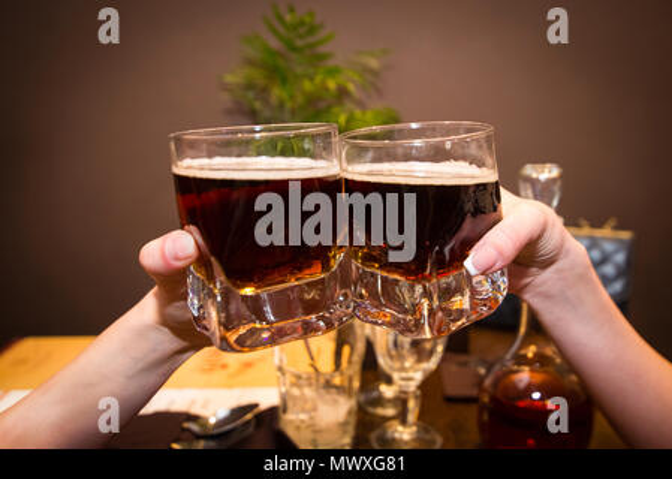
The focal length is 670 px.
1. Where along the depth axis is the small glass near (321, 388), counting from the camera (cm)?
Around 54.8 centimeters.
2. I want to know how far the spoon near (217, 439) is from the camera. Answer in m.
Around 0.535 meters.
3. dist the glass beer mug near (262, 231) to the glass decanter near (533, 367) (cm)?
Around 29.1 centimeters.
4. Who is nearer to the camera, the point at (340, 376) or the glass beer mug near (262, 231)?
The glass beer mug near (262, 231).
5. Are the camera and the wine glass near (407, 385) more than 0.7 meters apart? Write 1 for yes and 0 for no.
0
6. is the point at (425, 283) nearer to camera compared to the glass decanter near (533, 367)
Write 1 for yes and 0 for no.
1
